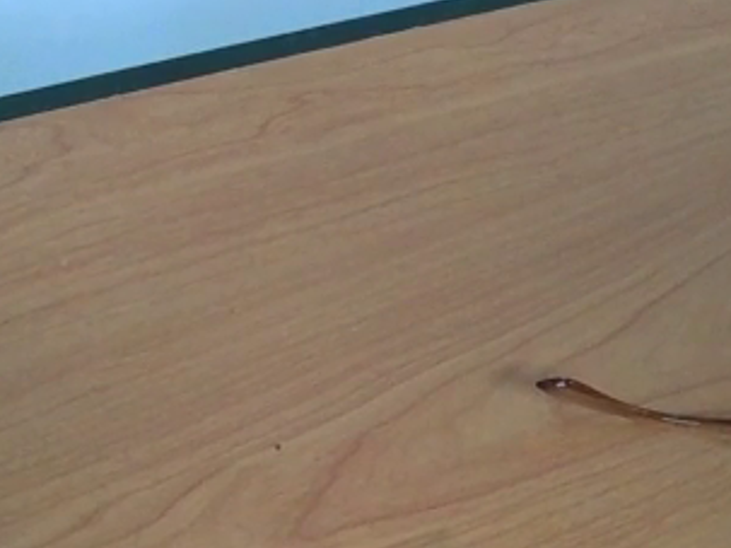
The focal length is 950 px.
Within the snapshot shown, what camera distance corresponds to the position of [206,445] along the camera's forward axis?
0.306 metres

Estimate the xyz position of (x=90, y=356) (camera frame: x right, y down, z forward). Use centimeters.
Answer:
(-9.6, 2.8, 31.9)

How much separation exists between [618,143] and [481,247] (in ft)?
0.320

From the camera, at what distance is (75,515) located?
282 mm

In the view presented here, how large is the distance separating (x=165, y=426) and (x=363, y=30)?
242 mm

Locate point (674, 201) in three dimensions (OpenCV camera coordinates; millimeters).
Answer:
(130, -30, 422)

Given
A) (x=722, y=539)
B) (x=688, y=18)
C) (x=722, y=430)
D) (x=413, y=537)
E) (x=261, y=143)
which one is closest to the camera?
(x=413, y=537)

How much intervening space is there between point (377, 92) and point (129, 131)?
0.112 m

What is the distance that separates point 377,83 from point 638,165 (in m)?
0.119

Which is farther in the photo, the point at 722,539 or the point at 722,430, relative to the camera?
the point at 722,430

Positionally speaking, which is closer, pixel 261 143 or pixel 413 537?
pixel 413 537

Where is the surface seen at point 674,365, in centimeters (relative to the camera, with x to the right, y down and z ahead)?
(11.4, 3.5, 36.5)

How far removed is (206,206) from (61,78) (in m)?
0.114

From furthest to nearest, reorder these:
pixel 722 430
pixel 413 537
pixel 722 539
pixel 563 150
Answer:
pixel 563 150 → pixel 722 430 → pixel 722 539 → pixel 413 537

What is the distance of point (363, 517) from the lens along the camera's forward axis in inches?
11.86

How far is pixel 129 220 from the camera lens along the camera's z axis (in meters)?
0.360

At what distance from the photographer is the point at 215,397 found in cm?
31.9

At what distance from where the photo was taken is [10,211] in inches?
13.85

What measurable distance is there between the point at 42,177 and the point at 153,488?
5.59 inches

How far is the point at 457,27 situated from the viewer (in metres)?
0.471

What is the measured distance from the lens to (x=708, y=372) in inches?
14.43

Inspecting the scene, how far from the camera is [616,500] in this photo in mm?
324

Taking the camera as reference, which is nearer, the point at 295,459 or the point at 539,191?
the point at 295,459
